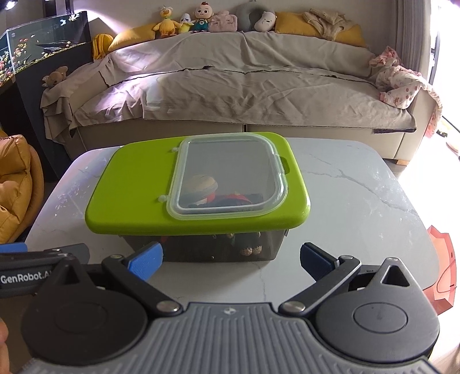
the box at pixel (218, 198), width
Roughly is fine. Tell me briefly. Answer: Around 24 centimetres, I'd say.
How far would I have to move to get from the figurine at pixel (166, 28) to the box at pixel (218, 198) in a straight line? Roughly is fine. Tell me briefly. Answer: I'd say 160 centimetres.
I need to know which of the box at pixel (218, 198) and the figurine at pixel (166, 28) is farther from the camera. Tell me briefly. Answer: The figurine, by depth.
